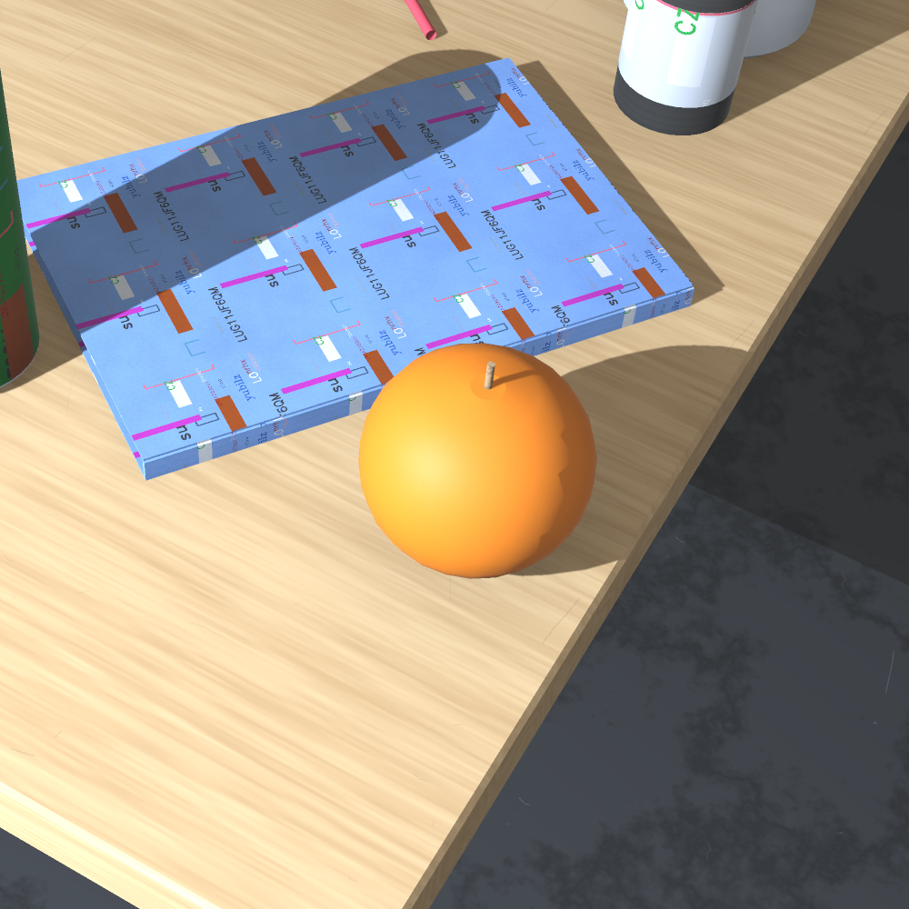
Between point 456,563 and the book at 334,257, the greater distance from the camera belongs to the book at 334,257.
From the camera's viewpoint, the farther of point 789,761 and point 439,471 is point 789,761.
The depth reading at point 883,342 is 70.3 inches.
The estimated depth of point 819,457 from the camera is 65.9 inches.
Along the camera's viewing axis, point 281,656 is 21.6 inches out.
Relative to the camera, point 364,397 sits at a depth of 24.1 inches.
